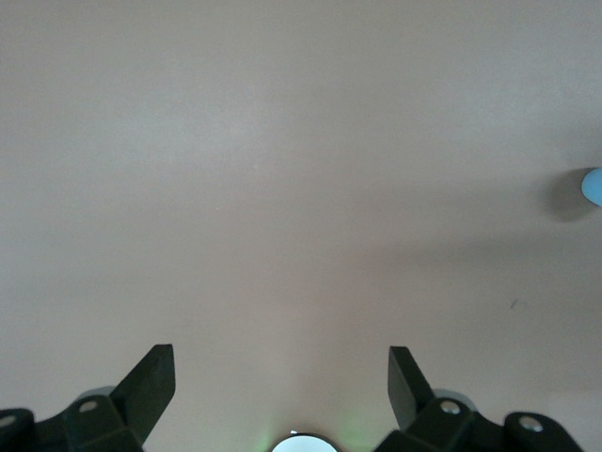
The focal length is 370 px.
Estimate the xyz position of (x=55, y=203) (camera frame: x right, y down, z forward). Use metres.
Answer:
(-0.430, -0.045, 0.625)

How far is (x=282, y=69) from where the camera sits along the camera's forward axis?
56.3cm

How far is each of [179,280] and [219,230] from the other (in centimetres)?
11.8

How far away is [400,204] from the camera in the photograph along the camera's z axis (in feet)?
1.948

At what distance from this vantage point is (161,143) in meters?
0.595

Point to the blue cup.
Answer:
[593, 185]

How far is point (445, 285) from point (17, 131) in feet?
2.506

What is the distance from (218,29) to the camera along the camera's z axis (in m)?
0.556

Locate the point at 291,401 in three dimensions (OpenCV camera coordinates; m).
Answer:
(-0.024, 0.319, 0.675)

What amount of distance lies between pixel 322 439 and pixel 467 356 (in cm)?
31.0

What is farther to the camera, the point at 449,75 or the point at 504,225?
the point at 504,225

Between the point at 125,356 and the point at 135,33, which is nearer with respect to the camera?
the point at 135,33

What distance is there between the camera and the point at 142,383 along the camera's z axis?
0.124m

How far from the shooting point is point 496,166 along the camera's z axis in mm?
574

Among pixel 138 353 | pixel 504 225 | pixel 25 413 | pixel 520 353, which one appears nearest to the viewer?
pixel 25 413

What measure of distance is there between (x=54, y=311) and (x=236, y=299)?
0.343 m

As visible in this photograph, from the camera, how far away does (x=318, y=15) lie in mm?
545

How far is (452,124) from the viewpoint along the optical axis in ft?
1.854
